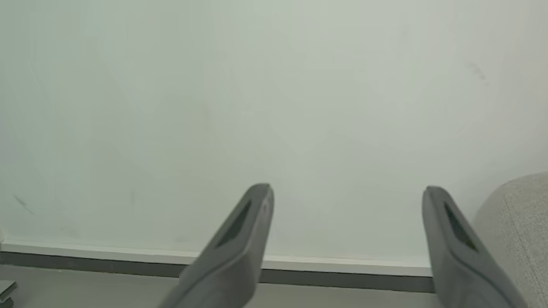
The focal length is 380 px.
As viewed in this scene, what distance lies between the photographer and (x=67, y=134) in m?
0.794

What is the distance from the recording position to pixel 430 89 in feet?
1.772

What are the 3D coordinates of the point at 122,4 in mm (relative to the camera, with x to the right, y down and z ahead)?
(-229, -230, 646)

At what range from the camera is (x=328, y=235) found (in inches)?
27.98

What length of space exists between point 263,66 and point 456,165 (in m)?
0.346

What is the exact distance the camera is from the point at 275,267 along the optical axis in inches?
29.88

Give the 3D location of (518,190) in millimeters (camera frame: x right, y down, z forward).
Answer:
(282, 41, 396)

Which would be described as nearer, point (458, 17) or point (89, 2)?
point (458, 17)

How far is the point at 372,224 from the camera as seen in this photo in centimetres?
67.0

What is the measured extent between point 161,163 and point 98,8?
272 mm

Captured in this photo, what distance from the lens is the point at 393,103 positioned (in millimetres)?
566

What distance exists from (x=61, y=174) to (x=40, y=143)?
0.229ft

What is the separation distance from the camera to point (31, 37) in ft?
2.385

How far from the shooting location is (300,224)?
2.359 feet

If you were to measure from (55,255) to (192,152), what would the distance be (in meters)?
0.466

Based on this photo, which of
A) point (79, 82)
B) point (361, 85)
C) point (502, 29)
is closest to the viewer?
point (502, 29)

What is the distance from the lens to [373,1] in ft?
1.706

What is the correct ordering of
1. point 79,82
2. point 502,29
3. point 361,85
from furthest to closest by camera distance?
point 79,82 → point 361,85 → point 502,29

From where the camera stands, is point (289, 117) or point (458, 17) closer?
point (458, 17)

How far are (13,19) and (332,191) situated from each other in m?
0.609

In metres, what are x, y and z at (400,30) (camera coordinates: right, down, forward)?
(0.177, -0.176, 0.522)

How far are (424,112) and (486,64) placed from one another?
0.111 meters

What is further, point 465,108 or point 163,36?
point 163,36
